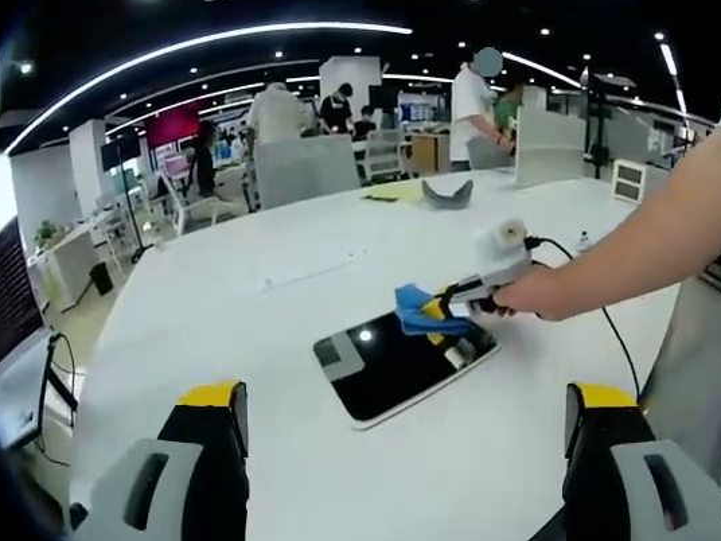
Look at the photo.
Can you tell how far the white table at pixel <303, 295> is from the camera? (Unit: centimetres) Approx. 54.6 cm
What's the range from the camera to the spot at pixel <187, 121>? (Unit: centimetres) Approx. 214.6 cm
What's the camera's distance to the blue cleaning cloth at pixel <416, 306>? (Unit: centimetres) Approx. 43.9 cm
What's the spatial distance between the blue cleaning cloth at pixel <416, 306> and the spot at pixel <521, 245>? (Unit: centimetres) Approx. 19.5 cm
